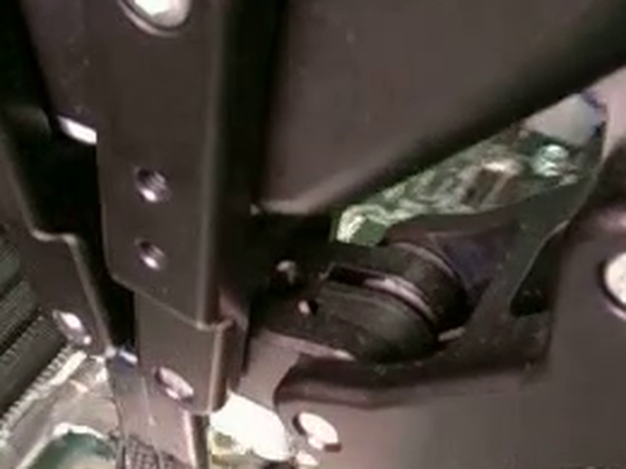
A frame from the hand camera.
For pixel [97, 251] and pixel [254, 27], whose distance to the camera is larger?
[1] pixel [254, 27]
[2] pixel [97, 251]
[2] pixel [97, 251]

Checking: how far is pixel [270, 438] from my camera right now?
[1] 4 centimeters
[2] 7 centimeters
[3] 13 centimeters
[3] 13 centimeters

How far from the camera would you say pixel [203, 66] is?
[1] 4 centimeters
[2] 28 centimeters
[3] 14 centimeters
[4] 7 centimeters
[4] 7 centimeters

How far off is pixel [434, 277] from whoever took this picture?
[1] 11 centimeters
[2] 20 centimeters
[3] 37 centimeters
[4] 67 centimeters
[1] 11 centimeters

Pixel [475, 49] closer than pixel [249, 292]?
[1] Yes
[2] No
[1] Yes

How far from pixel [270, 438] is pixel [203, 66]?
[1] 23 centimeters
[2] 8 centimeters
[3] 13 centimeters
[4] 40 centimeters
[2] 8 centimeters

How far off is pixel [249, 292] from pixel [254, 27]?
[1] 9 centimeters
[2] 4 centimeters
[2] 4 centimeters

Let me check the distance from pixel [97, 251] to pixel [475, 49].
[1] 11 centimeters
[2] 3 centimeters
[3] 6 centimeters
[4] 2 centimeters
[3] 6 centimeters

